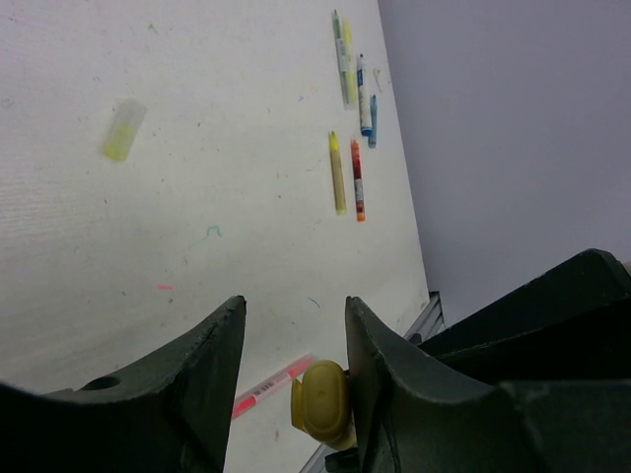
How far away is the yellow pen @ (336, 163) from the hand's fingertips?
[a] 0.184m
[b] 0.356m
b
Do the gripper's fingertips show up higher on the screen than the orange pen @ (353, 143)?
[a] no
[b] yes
a
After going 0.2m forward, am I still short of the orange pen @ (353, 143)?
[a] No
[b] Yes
b
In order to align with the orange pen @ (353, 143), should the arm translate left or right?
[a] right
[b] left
a
